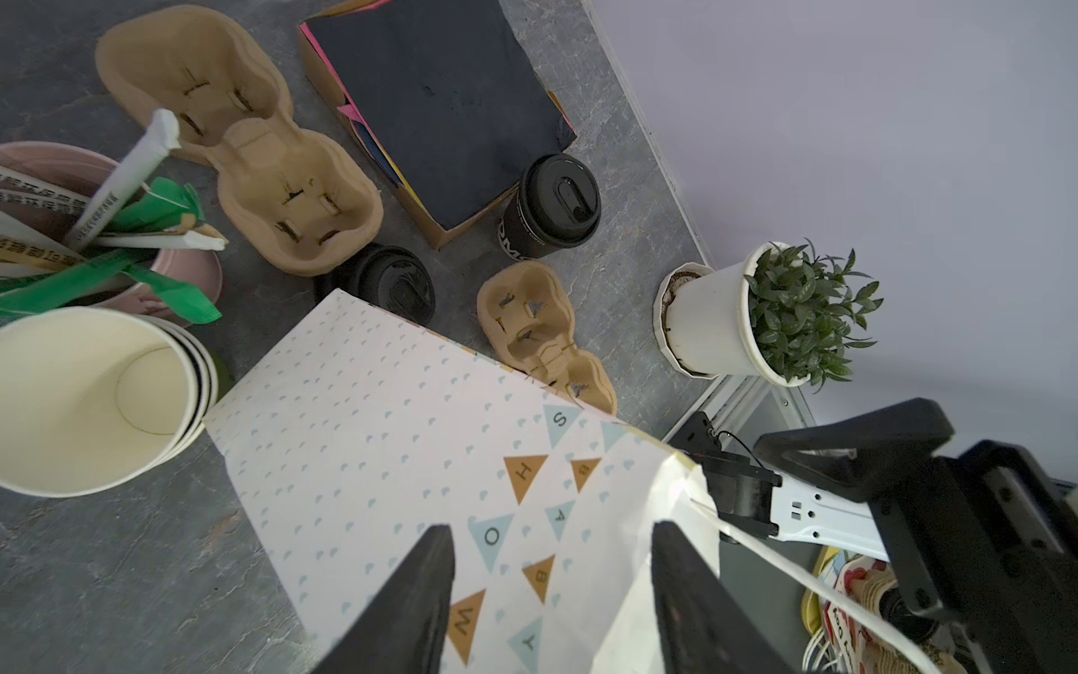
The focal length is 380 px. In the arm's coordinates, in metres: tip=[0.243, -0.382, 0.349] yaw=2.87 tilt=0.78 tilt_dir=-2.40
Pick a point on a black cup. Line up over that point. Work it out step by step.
Black cup: at (556, 206)
Going straight down, the gripper lands at: (478, 498)
Offset right in the image ≈ 0.114 m
Offset up in the image ≈ 0.200 m
Image right, in the arm's axes = (cos(yaw), sin(yaw)) = (cos(2.87), sin(2.87)) = (-0.963, 0.268)
Image up, in the arm's axes = (-sin(yaw), cos(yaw)) = (-0.268, -0.963)
Move = offset right × image right + offset up × image up = 0.114 × (-0.963, 0.268) + 0.200 × (-0.268, -0.963) = (-0.163, -0.162) m
Target = tip + move = (0.243, -0.382) + (-0.163, -0.162) = (0.080, -0.544) m
Distance to move = √((-0.163)² + (-0.162)²) = 0.230 m
Already lined up (within 0.02 m)? 0.230 ≥ 0.02, so no
